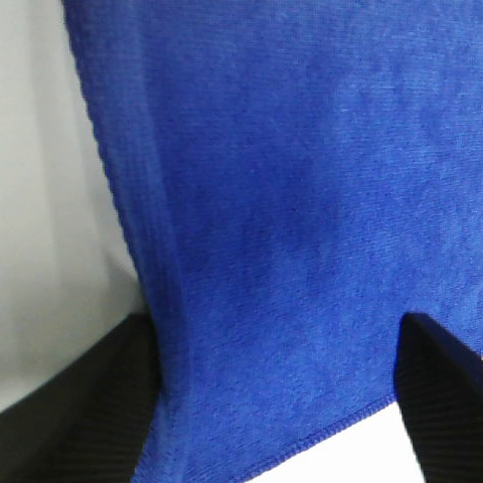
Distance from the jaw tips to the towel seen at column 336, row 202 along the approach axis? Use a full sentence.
The forward distance from the fingertips along the approach axis to the towel seen at column 336, row 202 is 3.9 centimetres.
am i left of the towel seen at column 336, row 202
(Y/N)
Y
